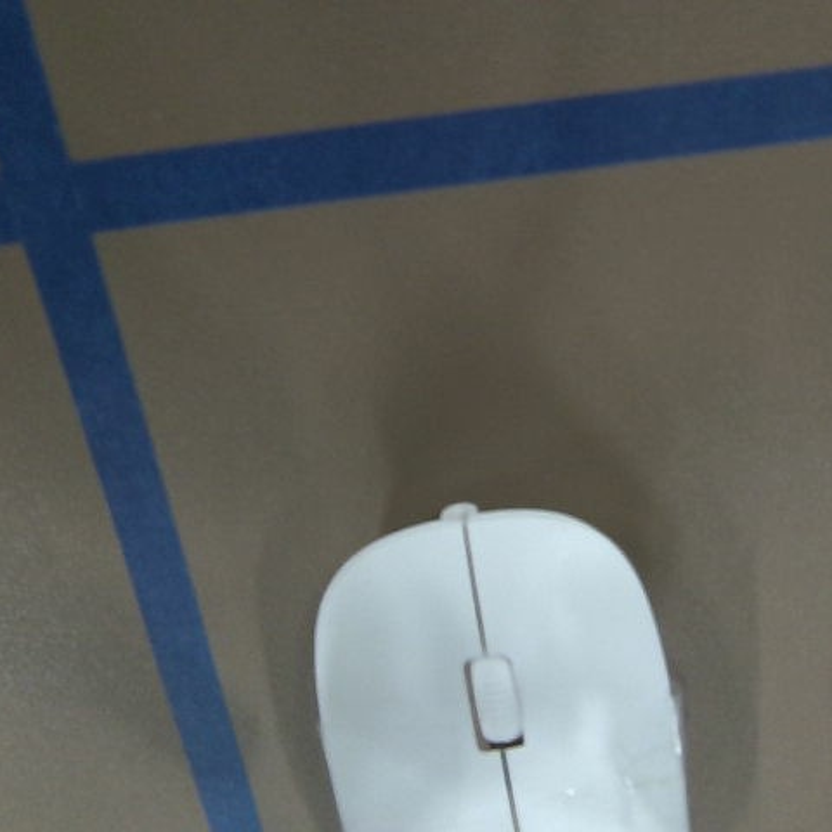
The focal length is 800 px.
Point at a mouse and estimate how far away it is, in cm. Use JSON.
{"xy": [494, 689], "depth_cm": 12.4}
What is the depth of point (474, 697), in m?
0.12
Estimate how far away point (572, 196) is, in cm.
12.1
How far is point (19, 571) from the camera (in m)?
0.14
